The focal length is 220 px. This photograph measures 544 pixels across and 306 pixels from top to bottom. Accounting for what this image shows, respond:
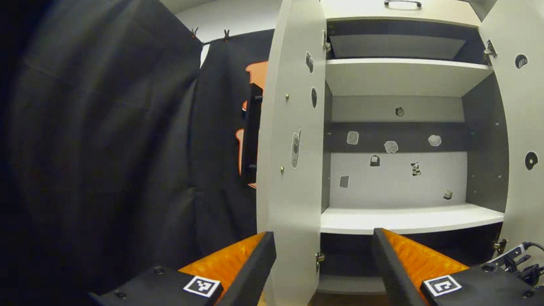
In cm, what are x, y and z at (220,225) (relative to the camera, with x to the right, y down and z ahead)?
(-30.7, 45.4, 110.5)

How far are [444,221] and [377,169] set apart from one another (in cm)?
32.4

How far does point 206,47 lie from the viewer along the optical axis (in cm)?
124.7

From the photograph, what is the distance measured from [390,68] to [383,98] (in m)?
0.214

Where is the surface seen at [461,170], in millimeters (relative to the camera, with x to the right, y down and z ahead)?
(627, 85, 499)

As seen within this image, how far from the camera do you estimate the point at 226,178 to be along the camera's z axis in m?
1.150

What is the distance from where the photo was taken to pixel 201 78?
3.608ft

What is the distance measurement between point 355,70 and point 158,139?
832 mm

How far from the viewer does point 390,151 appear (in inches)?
24.59

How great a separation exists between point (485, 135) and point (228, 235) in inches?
50.90

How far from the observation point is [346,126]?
0.691 metres

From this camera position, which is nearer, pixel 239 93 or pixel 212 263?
pixel 212 263

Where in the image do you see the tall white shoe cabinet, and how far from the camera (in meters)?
(407, 217), 0.452 meters

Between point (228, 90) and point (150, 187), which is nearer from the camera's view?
point (150, 187)

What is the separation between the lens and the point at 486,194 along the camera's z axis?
355 mm

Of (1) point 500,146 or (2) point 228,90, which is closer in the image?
(1) point 500,146

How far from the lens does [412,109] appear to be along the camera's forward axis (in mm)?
594

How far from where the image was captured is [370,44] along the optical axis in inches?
23.68
